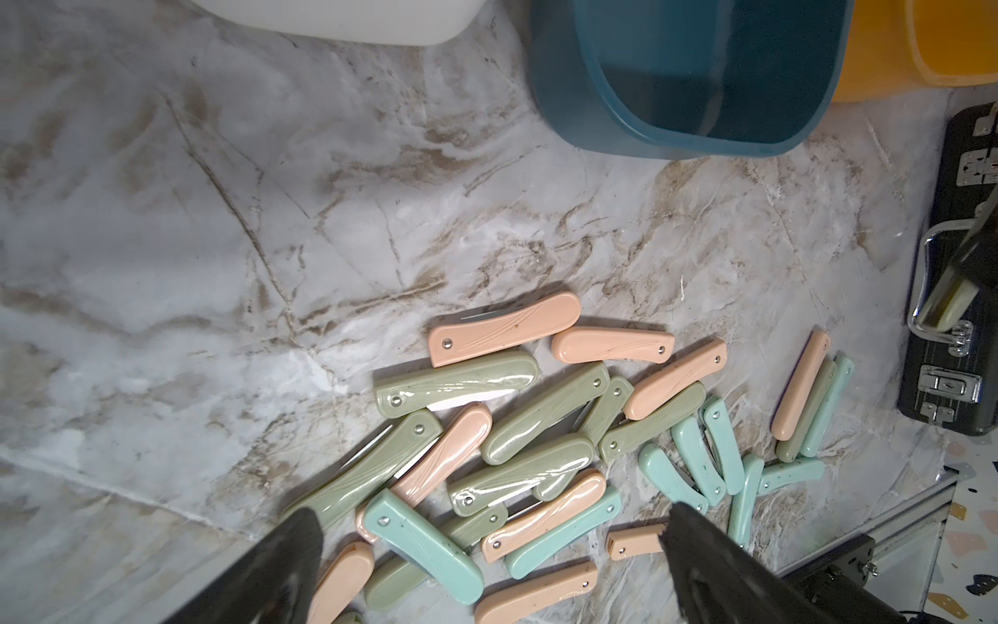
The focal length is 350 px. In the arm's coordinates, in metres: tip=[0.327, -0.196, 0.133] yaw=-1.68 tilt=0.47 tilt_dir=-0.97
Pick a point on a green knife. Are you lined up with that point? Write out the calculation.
Green knife: pixel (407, 531)
Where the gripper would land: (422, 387)
Offset right in the image ~ -0.013 m
Offset up in the image ~ -0.076 m
Image right, in the arm's axes = (cos(yaw), sin(yaw)) = (cos(-1.68), sin(-1.68)) = (-0.109, -0.994)
Image up, in the arm's axes = (-sin(yaw), cos(yaw)) = (0.994, -0.109)
Move = offset right * image right + offset up * image up = -0.013 * (-0.109, -0.994) + (-0.076) * (0.994, -0.109) = (-0.074, 0.021) m
Target = tip + move = (0.327, -0.196) + (-0.074, 0.021) = (0.253, -0.175) m
Distance to move = sqrt((-0.074)**2 + 0.021**2) = 0.077 m
Lined up (within 0.02 m)? 0.077 >= 0.02, so no
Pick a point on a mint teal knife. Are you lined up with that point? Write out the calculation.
Mint teal knife: pixel (843, 373)
Where the gripper would land: (422, 387)
Offset right in the image ~ 0.401 m
Offset up in the image ~ -0.035 m (as if seen from straight overhead; perspective puts the point's pixel above the landing spot)
Image right, in the arm's axes = (cos(yaw), sin(yaw)) = (cos(-1.68), sin(-1.68)) = (-0.109, -0.994)
Image up, in the arm's axes = (-sin(yaw), cos(yaw)) = (0.994, -0.109)
Move = offset right * image right + offset up * image up = 0.401 * (-0.109, -0.994) + (-0.035) * (0.994, -0.109) = (-0.078, -0.395) m
Target = tip + move = (0.327, -0.196) + (-0.078, -0.395) = (0.249, -0.591) m
Distance to move = sqrt((-0.078)**2 + (-0.395)**2) = 0.403 m
Lined up (within 0.02 m)? 0.403 >= 0.02, so no
